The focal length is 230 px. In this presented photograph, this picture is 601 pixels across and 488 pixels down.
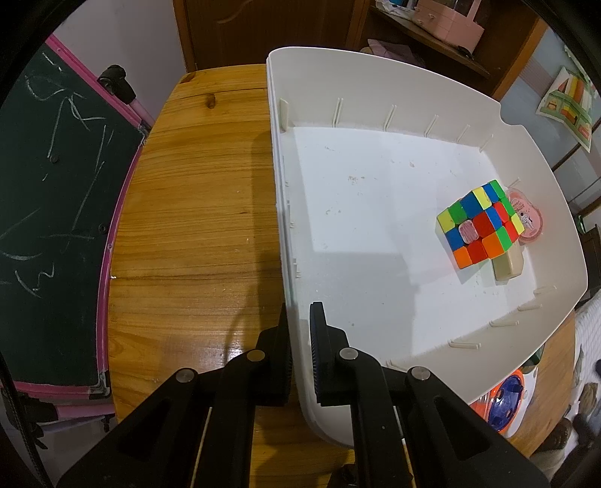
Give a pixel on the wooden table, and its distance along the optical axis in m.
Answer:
(195,225), 0.168 m

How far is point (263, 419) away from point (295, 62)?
0.889 feet

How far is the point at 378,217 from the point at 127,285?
0.21 metres

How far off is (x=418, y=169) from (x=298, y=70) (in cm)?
15.1

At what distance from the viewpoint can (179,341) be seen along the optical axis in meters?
0.14

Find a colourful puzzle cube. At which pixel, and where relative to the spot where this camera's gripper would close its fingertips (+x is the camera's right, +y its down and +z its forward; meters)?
(477, 225), offset (0.144, -0.055, 0.016)

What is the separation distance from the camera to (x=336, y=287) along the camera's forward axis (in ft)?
0.53

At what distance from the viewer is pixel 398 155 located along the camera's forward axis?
0.21 metres

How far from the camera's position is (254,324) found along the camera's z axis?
148 mm

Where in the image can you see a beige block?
(507, 265)

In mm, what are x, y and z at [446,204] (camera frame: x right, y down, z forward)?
(145, -46, 195)

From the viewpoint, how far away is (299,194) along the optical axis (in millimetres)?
183

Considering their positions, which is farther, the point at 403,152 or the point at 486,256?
the point at 403,152

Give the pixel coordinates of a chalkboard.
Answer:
(56, 207)

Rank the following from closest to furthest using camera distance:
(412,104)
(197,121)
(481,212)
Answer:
1. (481,212)
2. (412,104)
3. (197,121)

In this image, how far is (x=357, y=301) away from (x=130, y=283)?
0.588 feet

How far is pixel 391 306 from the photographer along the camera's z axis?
0.16 meters

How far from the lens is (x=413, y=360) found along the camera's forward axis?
0.485ft

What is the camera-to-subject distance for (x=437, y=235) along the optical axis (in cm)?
18.2

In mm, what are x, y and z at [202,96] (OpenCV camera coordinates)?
(-125, -195, 226)

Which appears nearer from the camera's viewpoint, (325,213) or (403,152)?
(325,213)

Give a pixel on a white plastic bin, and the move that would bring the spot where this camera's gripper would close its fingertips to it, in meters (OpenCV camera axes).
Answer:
(376,83), offset (0.070, -0.190, 0.034)
